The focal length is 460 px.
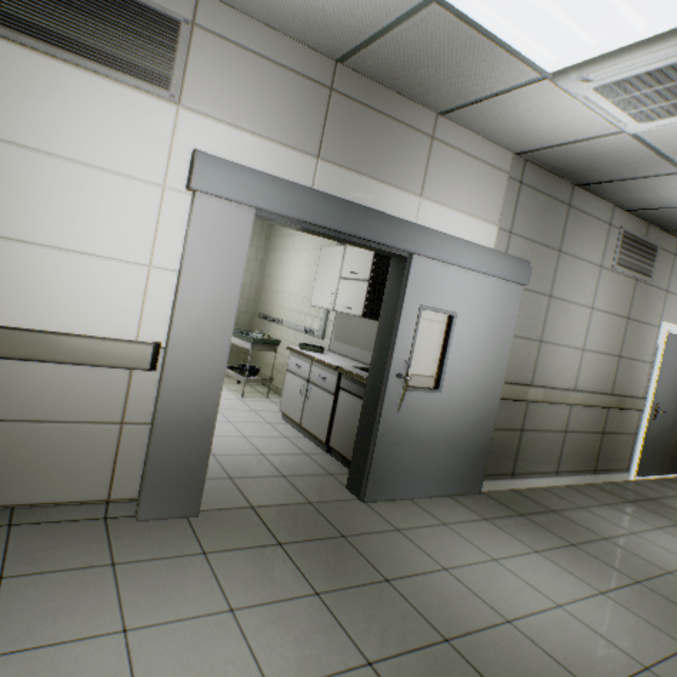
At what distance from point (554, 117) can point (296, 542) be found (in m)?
3.59

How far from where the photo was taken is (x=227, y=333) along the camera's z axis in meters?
3.03

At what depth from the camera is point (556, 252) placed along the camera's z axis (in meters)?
4.85

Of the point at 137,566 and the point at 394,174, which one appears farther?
the point at 394,174

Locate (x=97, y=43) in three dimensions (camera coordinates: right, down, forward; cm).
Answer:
(-134, -164, 242)

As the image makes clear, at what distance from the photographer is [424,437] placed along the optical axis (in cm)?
416

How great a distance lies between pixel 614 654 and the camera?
2649 millimetres

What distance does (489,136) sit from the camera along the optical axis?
3967mm

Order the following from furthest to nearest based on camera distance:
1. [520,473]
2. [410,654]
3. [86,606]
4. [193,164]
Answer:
[520,473] → [193,164] → [410,654] → [86,606]

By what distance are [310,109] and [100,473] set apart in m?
2.79

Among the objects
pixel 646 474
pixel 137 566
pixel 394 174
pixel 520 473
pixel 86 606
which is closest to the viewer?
pixel 86 606

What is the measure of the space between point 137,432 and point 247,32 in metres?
2.67

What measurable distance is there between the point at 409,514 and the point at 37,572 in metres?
2.63

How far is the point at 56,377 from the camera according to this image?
2.62m

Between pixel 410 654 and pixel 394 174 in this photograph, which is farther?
pixel 394 174

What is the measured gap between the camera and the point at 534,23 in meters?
2.43

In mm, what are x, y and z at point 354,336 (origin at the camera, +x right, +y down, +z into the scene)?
(194, -44, 5729)

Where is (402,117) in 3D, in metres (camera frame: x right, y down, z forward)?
(0.50, -1.76, 3.56)

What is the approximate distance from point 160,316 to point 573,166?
3.93 meters

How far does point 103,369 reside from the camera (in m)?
2.74

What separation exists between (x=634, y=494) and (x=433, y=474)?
3.18m

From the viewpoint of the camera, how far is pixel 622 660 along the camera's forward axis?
2613mm

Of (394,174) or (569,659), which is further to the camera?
(394,174)
